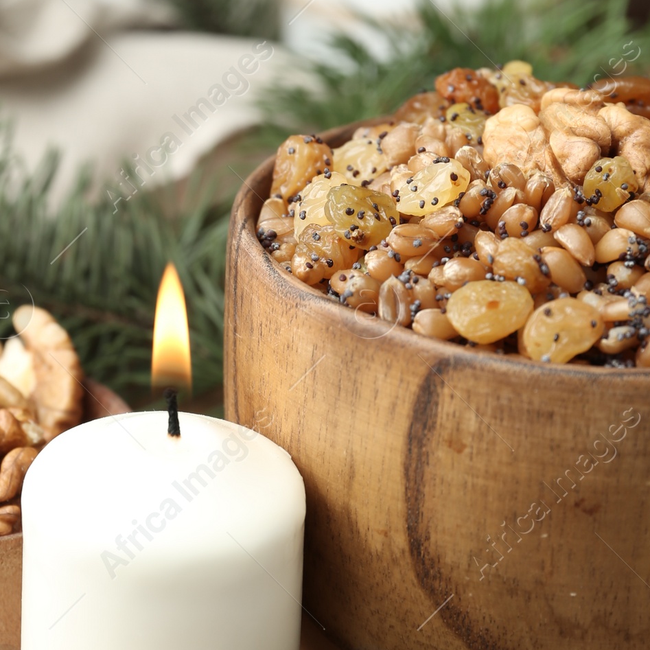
Relative to the camera, the candle flame at (171, 336) sits at a depth of 0.428 m.
Based on the photo, the length of the candle flame at (171, 336) is estimated at 0.020 m.
The candle flame at (171, 336) has a width of 0.006 m.
